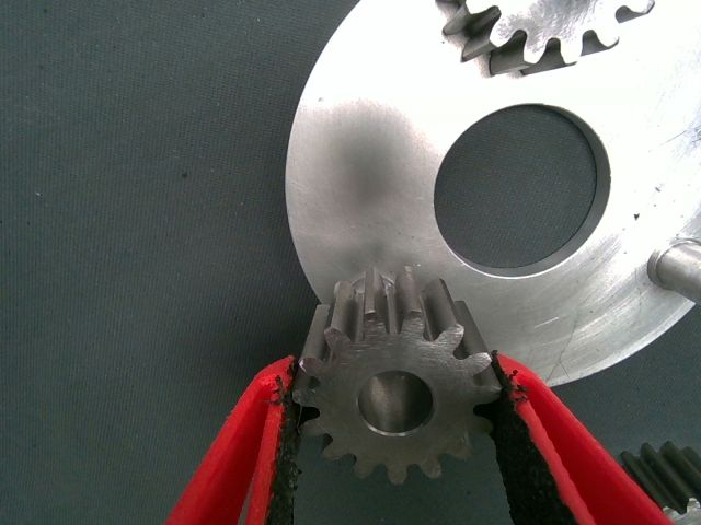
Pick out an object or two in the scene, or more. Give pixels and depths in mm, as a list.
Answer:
- steel planetary gear (378,438): 87 mm
- shiny carrier disc (362,165): 121 mm

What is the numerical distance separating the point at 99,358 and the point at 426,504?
0.463 feet

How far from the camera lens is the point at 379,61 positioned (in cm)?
11.1

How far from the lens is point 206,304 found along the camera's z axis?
0.145m

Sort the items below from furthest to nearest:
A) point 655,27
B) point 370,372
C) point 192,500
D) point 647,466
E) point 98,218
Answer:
point 647,466 → point 98,218 → point 655,27 → point 370,372 → point 192,500

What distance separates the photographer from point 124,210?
13.5 centimetres

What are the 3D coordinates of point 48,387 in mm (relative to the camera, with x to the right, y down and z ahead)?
(-116, 45, 159)

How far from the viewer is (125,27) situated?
0.386 feet

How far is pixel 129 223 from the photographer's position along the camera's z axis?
0.137m

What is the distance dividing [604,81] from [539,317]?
0.071 meters

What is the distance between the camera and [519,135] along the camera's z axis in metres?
0.123

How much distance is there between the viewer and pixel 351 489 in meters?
0.172

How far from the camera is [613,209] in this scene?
0.124m

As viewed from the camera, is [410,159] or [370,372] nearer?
[370,372]

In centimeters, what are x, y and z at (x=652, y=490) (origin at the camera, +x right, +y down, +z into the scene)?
(10.7, 7.9, 14.9)

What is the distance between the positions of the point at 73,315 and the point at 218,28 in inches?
4.27

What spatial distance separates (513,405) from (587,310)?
2.96 inches

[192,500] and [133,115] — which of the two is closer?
[192,500]
